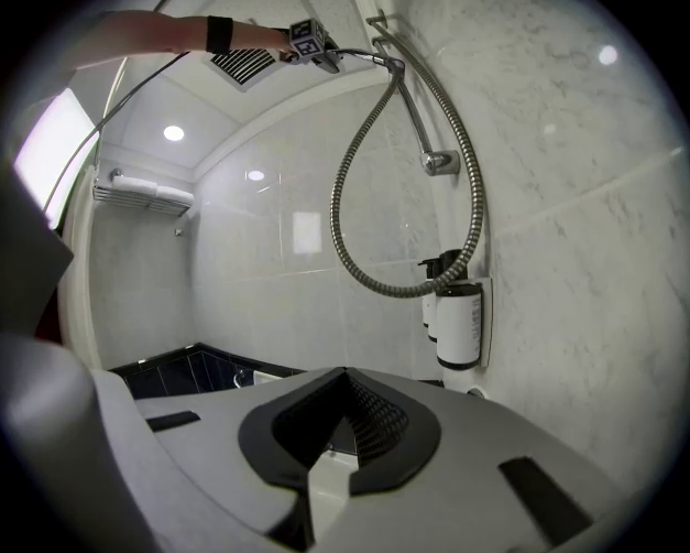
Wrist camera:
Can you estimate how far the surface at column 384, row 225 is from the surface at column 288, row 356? approx 0.638 metres
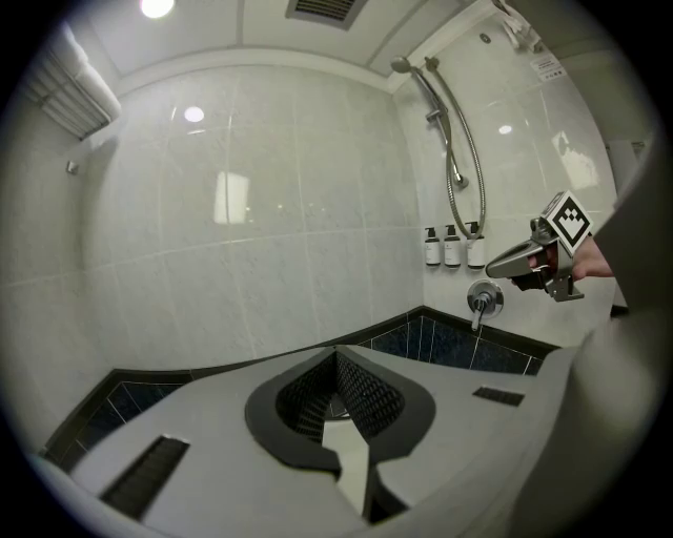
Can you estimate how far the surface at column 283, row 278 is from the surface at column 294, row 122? approx 0.569 metres
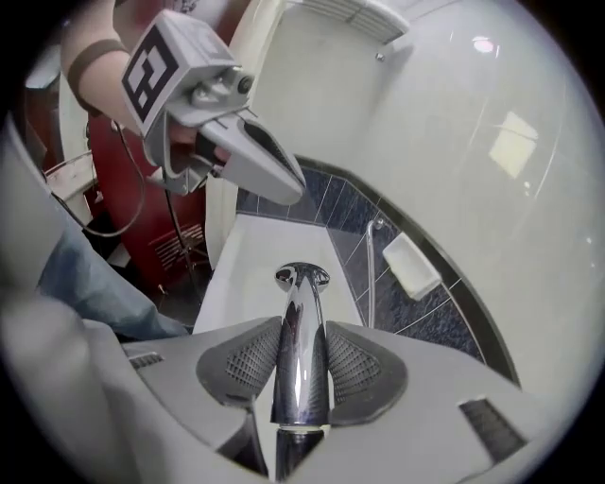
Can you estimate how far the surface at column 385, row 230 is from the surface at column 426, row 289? approx 0.303 metres
